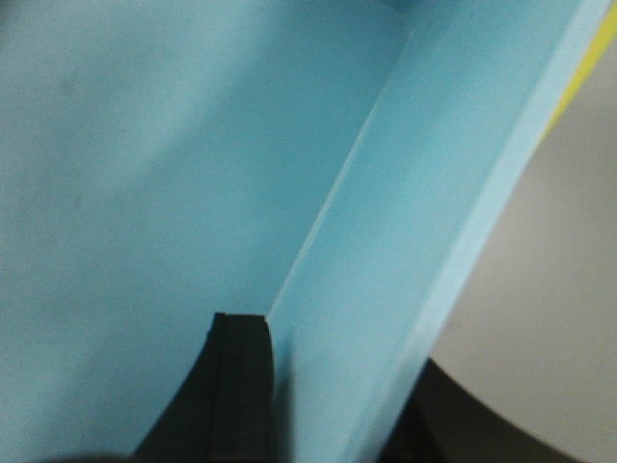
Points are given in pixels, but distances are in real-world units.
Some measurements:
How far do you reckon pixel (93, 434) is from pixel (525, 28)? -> Roughly 16.9 centimetres in a straight line.
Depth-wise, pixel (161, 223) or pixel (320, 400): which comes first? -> It's pixel (320, 400).
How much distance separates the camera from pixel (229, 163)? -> I'd estimate 15.9 centimetres.
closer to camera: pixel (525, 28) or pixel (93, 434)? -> Pixel (525, 28) is in front.
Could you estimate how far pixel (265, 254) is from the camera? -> I'd estimate 16.3 centimetres.
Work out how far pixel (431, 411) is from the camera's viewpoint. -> The depth is 7.5 centimetres.
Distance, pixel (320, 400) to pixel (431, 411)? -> Around 2.4 centimetres.
